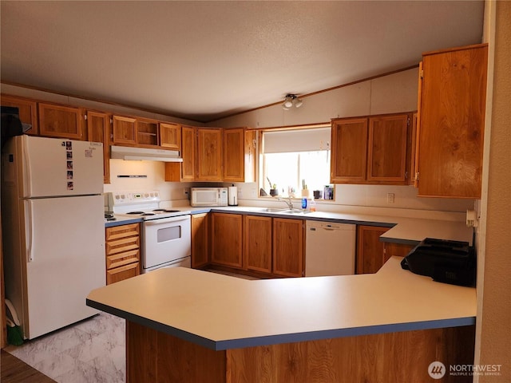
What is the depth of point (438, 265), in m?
1.505
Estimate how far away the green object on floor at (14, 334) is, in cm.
241.0
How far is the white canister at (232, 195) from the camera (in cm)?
465.6
